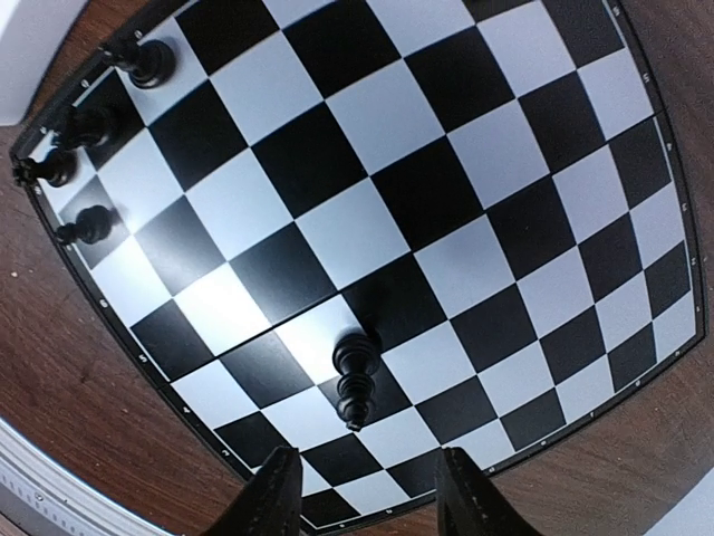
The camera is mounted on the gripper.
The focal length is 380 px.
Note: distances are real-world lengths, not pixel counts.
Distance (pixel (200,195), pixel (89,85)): 7.3 cm
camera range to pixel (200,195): 13.3 cm
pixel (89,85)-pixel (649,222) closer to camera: pixel (89,85)
